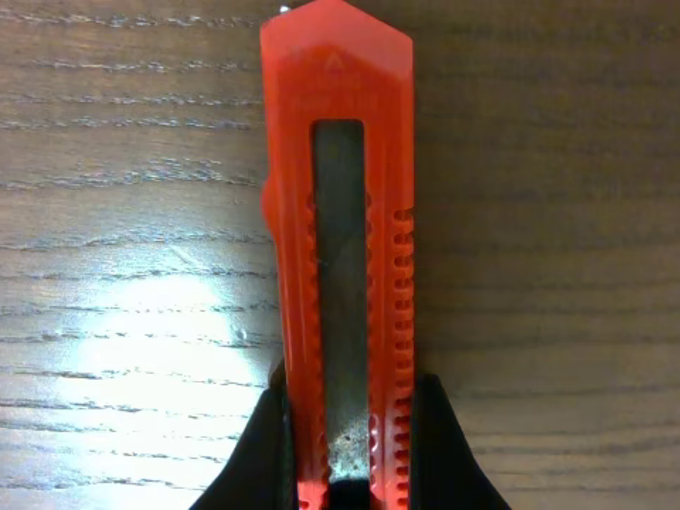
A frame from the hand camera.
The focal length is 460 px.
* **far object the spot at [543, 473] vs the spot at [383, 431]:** spot at [543, 473]
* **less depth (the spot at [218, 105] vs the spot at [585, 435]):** spot at [218, 105]
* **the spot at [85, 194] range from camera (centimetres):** 8.7
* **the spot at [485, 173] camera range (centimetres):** 8.6
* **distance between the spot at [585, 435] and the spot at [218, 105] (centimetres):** 10.7
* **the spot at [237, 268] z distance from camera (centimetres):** 9.2
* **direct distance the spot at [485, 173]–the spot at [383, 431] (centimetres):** 5.0
